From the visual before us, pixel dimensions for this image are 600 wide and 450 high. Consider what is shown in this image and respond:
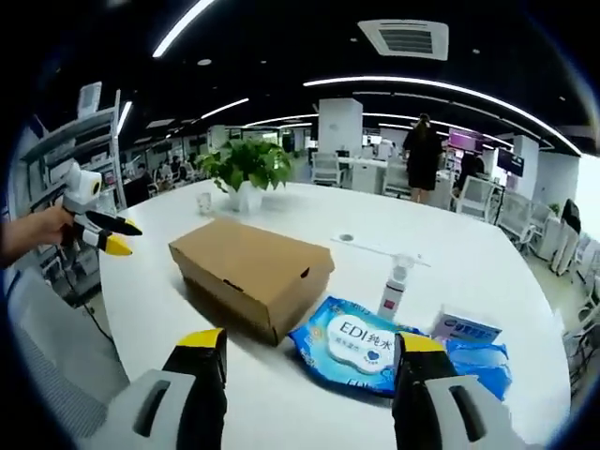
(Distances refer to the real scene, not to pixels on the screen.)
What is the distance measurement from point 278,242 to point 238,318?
14.5cm

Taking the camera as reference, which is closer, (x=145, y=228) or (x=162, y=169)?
(x=145, y=228)

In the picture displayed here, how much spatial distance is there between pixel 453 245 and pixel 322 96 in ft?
18.531

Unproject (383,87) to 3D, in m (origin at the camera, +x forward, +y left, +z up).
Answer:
(3.567, -1.845, 3.792)

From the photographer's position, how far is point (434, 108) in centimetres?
393.8

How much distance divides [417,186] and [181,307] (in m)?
2.871

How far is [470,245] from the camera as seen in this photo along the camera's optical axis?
52.0cm

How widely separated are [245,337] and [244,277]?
98 millimetres

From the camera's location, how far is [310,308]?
32.4 cm

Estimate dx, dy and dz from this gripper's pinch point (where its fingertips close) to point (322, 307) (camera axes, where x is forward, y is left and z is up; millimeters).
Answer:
(151, -7, -43)

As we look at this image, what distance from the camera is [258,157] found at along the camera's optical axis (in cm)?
67.9

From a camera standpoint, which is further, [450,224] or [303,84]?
[303,84]

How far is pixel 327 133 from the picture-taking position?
4979 mm

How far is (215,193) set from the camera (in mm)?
1126

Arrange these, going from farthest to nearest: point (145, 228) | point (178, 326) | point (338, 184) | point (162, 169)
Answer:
point (162, 169)
point (338, 184)
point (145, 228)
point (178, 326)

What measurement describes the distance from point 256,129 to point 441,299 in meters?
6.657

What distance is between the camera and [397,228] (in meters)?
0.628

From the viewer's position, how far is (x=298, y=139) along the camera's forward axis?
547.0cm

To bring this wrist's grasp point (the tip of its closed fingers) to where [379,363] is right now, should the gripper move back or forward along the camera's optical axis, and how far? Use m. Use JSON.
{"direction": "forward", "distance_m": 0.069}

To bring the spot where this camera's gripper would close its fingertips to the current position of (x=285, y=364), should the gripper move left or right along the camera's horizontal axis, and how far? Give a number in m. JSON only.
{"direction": "left", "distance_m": 0.043}

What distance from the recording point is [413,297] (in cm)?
33.9

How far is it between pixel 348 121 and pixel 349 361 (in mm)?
5726

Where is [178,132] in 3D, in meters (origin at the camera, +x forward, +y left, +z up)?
(4.590, 4.140, 3.435)

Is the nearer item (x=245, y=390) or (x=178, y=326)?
(x=245, y=390)

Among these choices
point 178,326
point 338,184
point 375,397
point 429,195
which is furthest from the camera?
point 338,184

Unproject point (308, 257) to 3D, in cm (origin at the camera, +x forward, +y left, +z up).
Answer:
(29.9, 0.0, -2.5)

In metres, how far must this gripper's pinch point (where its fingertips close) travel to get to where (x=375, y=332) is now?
0.152
